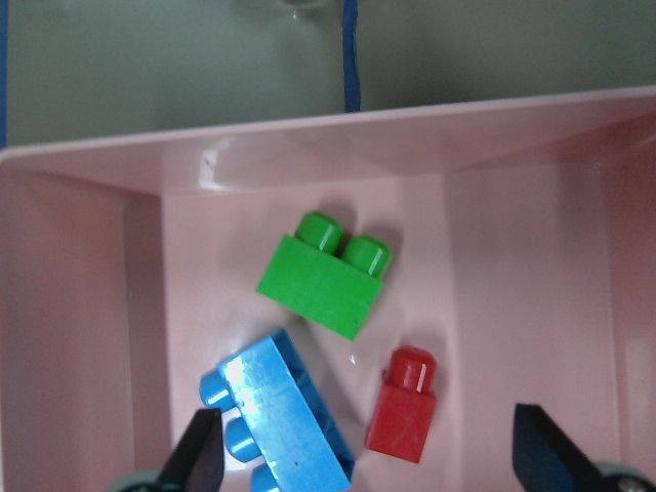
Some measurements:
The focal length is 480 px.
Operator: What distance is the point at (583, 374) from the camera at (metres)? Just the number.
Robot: 0.284
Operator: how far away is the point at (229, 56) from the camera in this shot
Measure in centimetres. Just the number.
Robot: 31.5
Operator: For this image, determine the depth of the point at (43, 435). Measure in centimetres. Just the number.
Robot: 24.1
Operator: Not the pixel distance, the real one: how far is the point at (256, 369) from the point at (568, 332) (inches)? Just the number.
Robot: 7.3
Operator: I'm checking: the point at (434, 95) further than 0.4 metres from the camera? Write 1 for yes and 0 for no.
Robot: 0
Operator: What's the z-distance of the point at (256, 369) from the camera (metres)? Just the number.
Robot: 0.269
